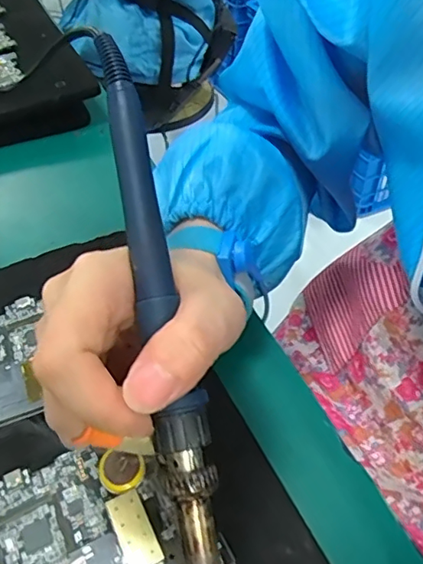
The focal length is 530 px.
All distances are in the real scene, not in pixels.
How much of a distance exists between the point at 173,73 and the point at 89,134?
518 mm

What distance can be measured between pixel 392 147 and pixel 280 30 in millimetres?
97

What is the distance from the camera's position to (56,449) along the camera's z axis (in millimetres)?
250

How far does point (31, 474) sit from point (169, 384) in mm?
110

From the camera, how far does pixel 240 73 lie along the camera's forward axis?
1.114 ft

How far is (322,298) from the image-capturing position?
0.460 meters

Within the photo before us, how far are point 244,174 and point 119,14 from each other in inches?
27.80

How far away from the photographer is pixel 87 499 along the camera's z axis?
9.33 inches

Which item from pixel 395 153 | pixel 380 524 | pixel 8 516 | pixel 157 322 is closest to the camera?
pixel 157 322

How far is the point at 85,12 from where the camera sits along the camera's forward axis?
2.952 ft

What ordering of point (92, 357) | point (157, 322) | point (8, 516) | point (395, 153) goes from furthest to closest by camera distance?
point (395, 153) → point (8, 516) → point (157, 322) → point (92, 357)

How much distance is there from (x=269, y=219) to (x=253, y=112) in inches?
4.07

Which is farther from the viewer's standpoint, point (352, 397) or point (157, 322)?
point (352, 397)

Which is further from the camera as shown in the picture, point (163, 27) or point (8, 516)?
point (163, 27)

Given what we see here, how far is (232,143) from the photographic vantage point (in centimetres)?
29.7

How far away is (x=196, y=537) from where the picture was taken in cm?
17.9

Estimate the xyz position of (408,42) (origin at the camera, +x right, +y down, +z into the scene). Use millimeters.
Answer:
(94, -115, 251)

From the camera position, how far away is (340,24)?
28.0cm

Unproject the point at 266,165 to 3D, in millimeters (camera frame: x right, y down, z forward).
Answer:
(30, -64, 289)

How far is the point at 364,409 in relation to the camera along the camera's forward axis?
1.300 feet

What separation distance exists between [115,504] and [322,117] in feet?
0.775

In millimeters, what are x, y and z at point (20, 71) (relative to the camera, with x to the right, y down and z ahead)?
(-176, -193, 456)
